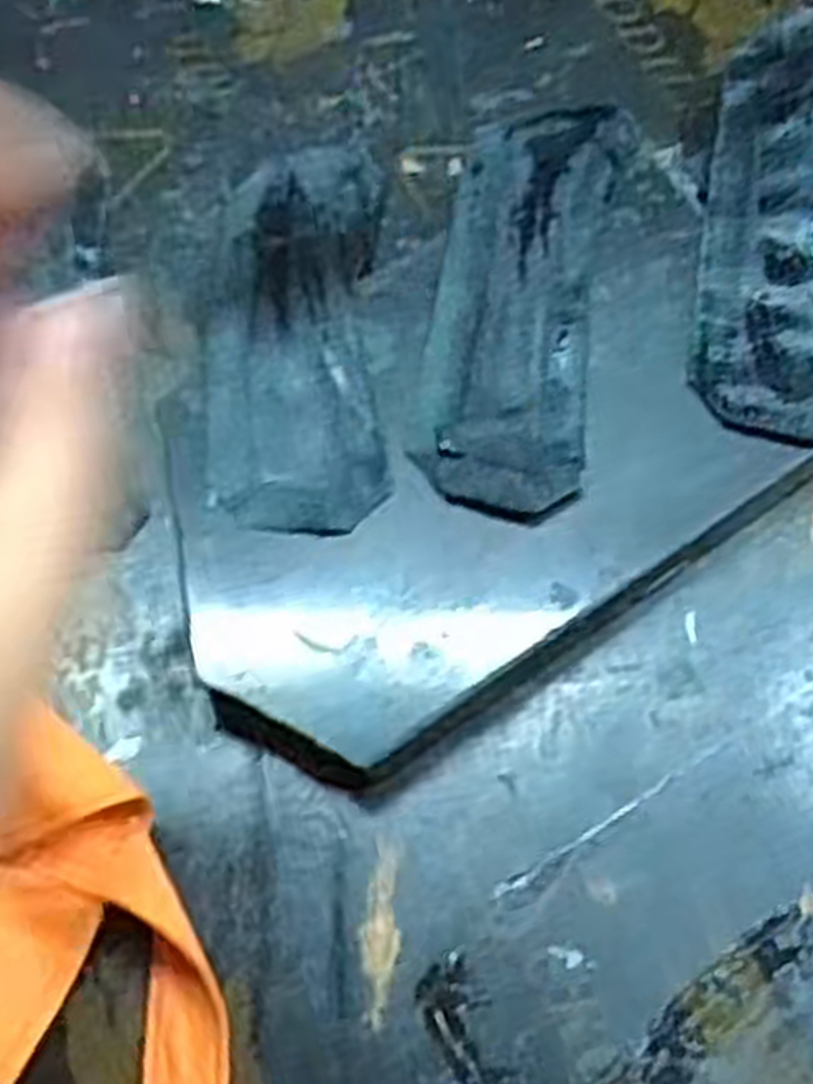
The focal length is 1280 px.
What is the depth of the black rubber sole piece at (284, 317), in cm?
40.5
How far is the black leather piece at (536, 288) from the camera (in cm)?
39.8
